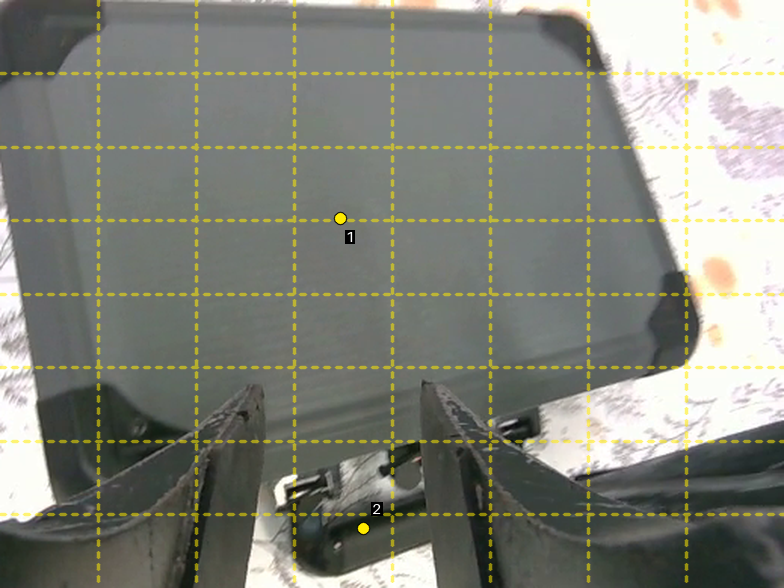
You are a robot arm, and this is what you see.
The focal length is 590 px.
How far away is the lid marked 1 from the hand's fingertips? That's about 12.0 cm.
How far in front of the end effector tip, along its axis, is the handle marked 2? Close to 3.4 cm.
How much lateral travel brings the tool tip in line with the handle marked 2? It comes to 0.9 cm right.
